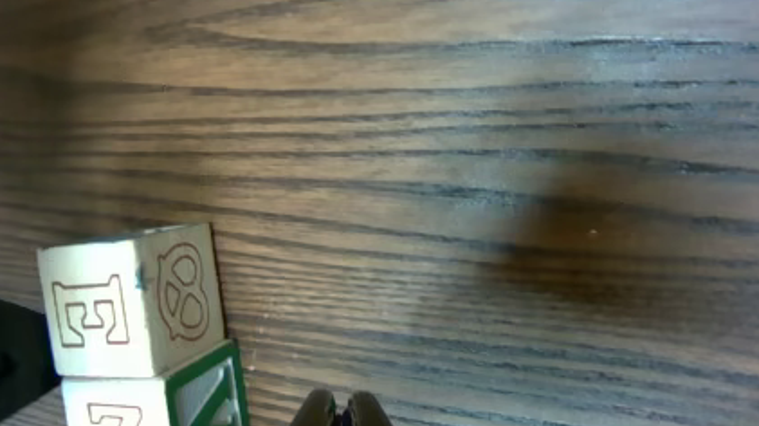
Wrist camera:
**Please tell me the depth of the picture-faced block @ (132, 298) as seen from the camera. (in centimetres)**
12.5 cm

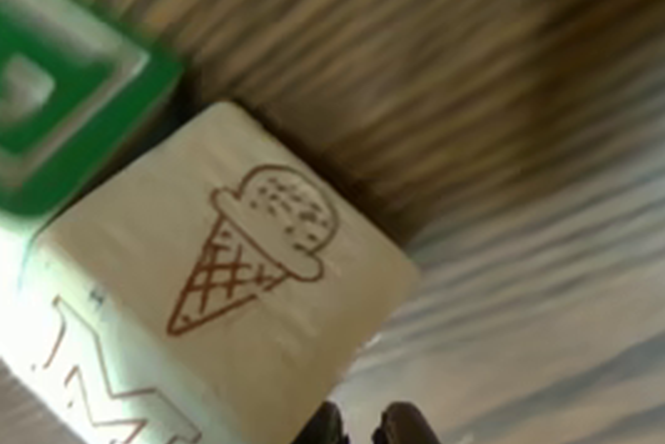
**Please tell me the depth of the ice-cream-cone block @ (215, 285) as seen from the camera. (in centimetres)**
8.3 cm

